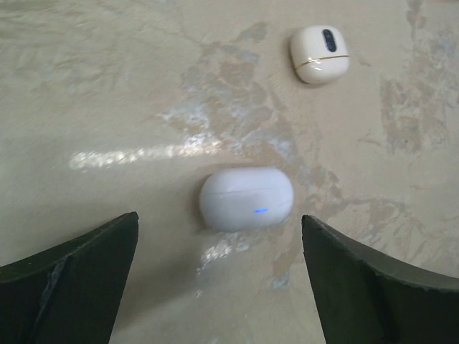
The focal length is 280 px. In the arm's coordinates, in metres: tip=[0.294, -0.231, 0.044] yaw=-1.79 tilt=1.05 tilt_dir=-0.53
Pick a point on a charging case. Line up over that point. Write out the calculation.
Charging case: pixel (318, 46)
Spot straight below the gripper: (203, 219)
Gap right in the image ≈ 0.086 m
Gap up in the image ≈ 0.129 m
Image right, in the arm's axes = (cos(yaw), sin(yaw)) = (cos(-1.79), sin(-1.79)) = (-0.217, -0.976)
Image up, in the arm's axes = (-sin(yaw), cos(yaw)) = (0.976, -0.217)
Move = gap right × image right + gap up × image up = 0.086 × (-0.217, -0.976) + 0.129 × (0.976, -0.217) = (0.107, -0.112) m
New position = tip + move = (0.294, -0.231) + (0.107, -0.112) = (0.401, -0.343) m
Distance to move = √(0.107² + (-0.112)²) = 0.155 m
Lined up already (within 0.02 m)? 0.155 ≥ 0.02, so no
